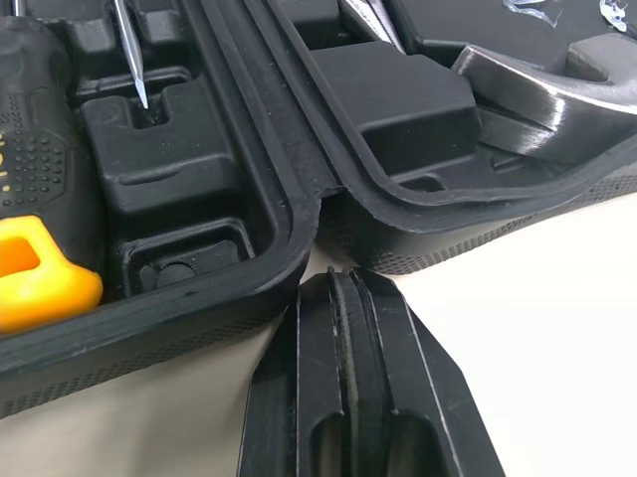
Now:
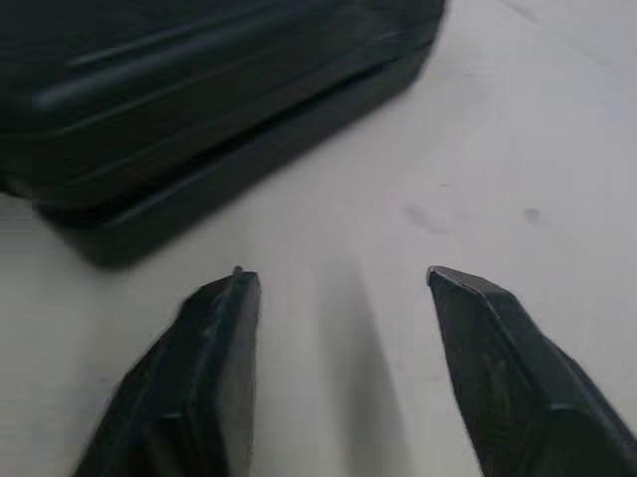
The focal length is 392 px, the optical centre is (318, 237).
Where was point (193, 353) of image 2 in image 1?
on the gripper
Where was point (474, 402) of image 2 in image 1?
on the gripper
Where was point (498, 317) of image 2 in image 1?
on the gripper
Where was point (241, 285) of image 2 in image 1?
on the gripper
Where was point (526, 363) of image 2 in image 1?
on the gripper
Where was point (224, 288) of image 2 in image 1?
on the gripper
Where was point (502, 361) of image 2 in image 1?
on the gripper
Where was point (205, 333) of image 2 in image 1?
on the gripper
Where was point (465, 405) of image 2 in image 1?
on the gripper
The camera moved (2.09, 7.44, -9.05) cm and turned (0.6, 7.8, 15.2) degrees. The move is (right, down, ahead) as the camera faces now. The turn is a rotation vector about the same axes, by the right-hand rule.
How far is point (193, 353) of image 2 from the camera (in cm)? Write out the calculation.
Match in image 1: it moves with the camera, so can't triangulate
Depth ≈ 6.2 cm
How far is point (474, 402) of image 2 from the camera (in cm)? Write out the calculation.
Match in image 1: it moves with the camera, so can't triangulate
Depth ≈ 7.6 cm
